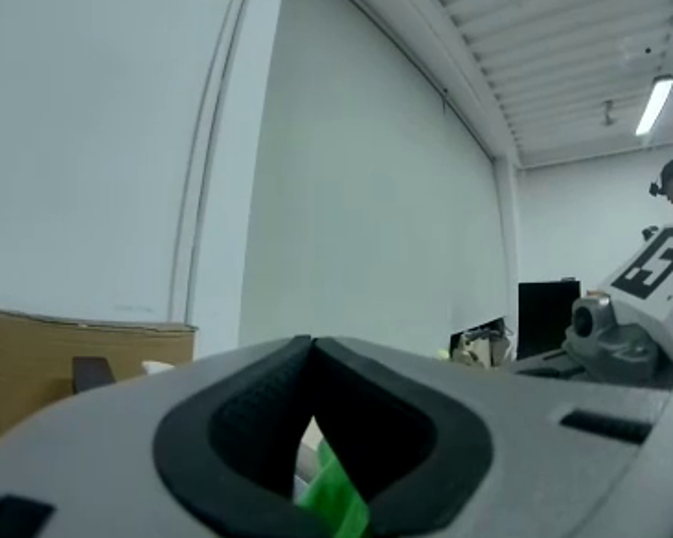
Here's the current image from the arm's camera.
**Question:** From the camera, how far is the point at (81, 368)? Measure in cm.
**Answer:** 24.3

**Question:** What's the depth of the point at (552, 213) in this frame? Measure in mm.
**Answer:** 3645

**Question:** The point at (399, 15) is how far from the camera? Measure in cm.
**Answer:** 126.7

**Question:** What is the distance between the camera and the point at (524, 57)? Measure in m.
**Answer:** 1.833

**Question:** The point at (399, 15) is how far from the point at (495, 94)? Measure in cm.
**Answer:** 185.2

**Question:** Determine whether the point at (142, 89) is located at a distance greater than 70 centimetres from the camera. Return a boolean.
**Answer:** false

